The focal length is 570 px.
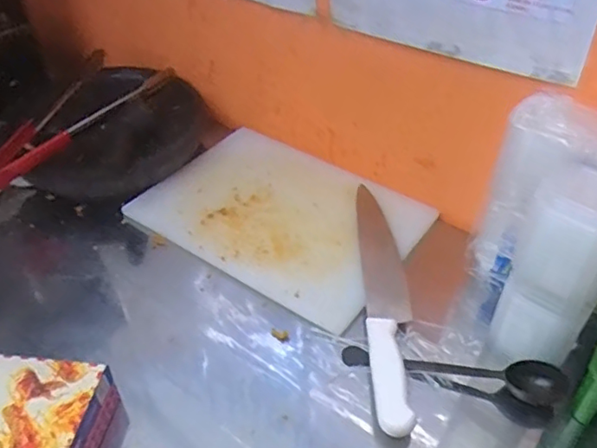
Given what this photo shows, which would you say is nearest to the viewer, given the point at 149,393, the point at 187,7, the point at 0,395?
the point at 0,395

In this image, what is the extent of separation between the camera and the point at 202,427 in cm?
54.6

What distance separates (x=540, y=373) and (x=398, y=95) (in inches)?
14.49

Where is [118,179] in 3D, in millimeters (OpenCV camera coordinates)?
(-232, -58, 737)

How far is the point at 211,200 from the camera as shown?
0.754 m

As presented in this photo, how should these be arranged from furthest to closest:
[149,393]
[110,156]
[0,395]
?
[110,156], [149,393], [0,395]

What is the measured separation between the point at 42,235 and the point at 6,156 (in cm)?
10.9

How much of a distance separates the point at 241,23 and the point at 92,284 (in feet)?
1.328

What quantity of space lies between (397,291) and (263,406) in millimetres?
204

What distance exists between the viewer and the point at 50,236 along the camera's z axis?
29.33 inches

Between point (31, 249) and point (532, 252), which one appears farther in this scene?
point (31, 249)

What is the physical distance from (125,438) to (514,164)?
1.555ft

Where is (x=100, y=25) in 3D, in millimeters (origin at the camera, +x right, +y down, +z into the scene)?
(-324, -325, 934)

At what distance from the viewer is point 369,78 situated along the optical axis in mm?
732

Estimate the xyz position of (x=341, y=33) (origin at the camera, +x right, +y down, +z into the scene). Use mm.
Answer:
(53, -237, 708)

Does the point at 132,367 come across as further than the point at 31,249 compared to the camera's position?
No

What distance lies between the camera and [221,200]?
2.476 feet

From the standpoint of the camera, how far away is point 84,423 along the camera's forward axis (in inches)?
19.37

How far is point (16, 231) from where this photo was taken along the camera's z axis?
0.730 m

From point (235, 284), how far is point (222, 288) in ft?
0.051

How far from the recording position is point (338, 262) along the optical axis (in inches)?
26.86

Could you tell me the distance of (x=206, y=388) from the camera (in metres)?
0.572

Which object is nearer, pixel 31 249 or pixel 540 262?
pixel 540 262
